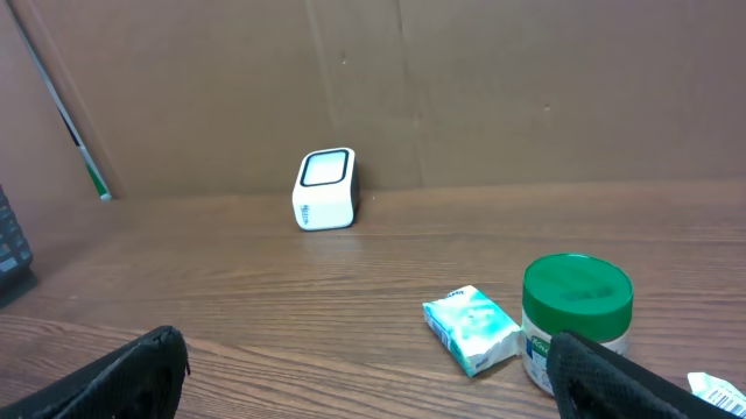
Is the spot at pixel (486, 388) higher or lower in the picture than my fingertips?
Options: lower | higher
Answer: lower
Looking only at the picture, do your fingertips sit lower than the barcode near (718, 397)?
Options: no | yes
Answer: no
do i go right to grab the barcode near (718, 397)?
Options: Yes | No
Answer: Yes
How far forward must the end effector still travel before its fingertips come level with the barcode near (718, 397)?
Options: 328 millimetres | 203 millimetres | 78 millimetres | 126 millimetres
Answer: 78 millimetres
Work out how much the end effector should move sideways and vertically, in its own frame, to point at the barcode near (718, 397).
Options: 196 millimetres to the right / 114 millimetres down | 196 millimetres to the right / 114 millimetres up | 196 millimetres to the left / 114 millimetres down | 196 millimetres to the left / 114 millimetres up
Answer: 196 millimetres to the right / 114 millimetres down
